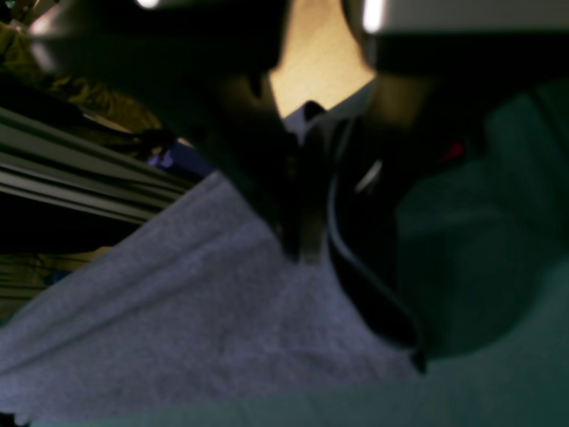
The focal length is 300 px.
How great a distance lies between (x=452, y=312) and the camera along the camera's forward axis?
0.112 metres

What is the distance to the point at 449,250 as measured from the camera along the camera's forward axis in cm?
11.8

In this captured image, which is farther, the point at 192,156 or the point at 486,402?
the point at 192,156

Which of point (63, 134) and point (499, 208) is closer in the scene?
point (499, 208)

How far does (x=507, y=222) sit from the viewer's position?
4.24 inches

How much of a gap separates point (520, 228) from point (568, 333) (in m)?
0.035

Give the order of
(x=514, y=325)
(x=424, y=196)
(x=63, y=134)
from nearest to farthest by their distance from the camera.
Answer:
(x=514, y=325) → (x=424, y=196) → (x=63, y=134)

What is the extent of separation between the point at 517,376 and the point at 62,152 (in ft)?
1.473

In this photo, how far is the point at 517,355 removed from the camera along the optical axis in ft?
0.316

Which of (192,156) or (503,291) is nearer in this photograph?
(503,291)

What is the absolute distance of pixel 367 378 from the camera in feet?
0.397

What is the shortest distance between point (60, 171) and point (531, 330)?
1.473 ft

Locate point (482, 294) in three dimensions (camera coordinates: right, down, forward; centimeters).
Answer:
(7.2, 3.0, 10.7)

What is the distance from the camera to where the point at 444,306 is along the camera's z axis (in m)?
0.114

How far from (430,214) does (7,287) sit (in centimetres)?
119.2

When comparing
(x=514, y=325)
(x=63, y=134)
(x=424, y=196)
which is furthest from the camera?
(x=63, y=134)

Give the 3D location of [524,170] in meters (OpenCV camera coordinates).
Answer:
(0.090, -0.016, 0.108)

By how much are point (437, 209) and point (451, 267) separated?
0.083 feet

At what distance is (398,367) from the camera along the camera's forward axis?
0.378ft

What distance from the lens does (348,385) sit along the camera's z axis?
0.413 feet

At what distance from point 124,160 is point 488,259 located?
431mm

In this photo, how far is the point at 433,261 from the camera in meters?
0.121

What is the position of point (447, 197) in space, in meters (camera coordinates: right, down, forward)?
(0.070, -0.007, 0.125)
